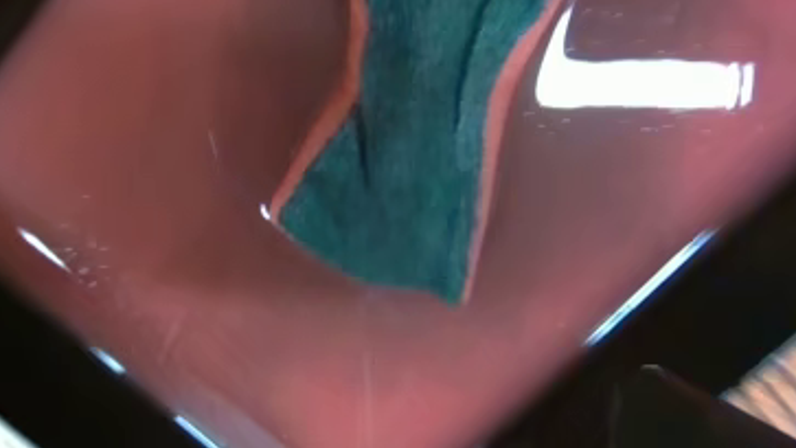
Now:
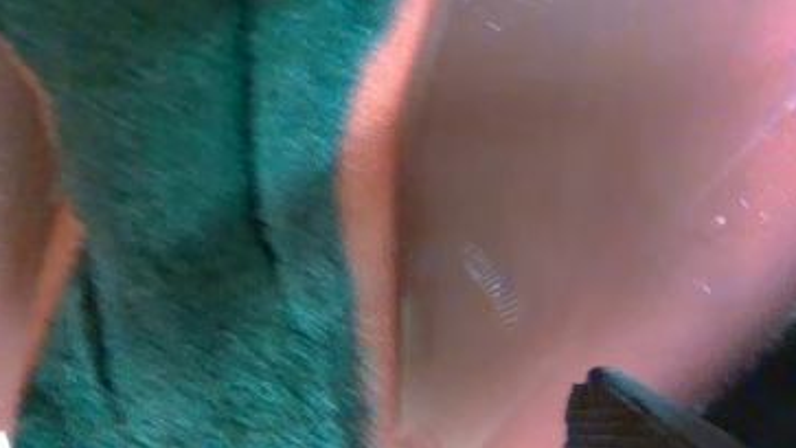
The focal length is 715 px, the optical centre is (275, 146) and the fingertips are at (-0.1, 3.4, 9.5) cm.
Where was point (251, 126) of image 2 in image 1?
[472, 47]
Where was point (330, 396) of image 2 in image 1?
[463, 201]
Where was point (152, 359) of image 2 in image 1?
[401, 138]
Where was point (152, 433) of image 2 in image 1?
[385, 188]
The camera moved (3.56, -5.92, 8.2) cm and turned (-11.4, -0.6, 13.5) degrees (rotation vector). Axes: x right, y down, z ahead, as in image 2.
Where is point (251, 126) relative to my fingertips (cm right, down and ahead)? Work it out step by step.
Match in image 1: (472, 47)
Lens distortion: small
With the camera's turn undone = (472, 47) rotated by (11.4, 0.6, -13.5) degrees = (444, -151)
Disparity in y = -151 - 126 = -277 px
Pixels from centre = -151 - 146 = -297 px
Depth = (focal length * move down - pixels from centre * move ahead) / disparity = (715 * (-5.92) - (-297) * 8.2) / (-277) = (-4232.8 - (-2435.4)) / (-277) = -1797.4 / (-277) = 6.5 cm
Right of the camera = (x - centre x) * depth / focal length = (251 - 275) * 6.5 / 715 = -0.2 cm
Down from the camera = (y - centre y) * depth / focal length = (126 - 146) * 6.5 / 715 = -0.2 cm
From the fingertips = (right, down, depth) - fingertips = (-0.2, -0.2, 6.5) - (-0.1, 3.4, 9.5) = (-0.1, -3.6, -3.0) cm
Between the fingers? no
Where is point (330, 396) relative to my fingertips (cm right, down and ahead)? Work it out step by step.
Match in image 1: (463, 201)
Lens distortion: small
With the camera's turn undone = (463, 201) rotated by (11.4, 0.6, -13.5) degrees = (464, 12)
Disparity in y = 12 - 396 = -384 px
Pixels from centre = 12 - 146 = -134 px
Depth = (focal length * move down - pixels from centre * move ahead) / disparity = (715 * (-5.92) - (-134) * 8.2) / (-384) = (-4232.8 - (-1098.8)) / (-384) = -3134 / (-384) = 8.2 cm
Right of the camera = (x - centre x) * depth / focal length = (330 - 275) * 8.2 / 715 = 0.6 cm
Down from the camera = (y - centre y) * depth / focal length = (396 - 146) * 8.2 / 715 = 2.9 cm
From the fingertips = (right, down, depth) - fingertips = (0.6, 2.9, 8.2) - (-0.1, 3.4, 9.5) = (0.7, -0.5, -1.3) cm
Between the fingers? maybe
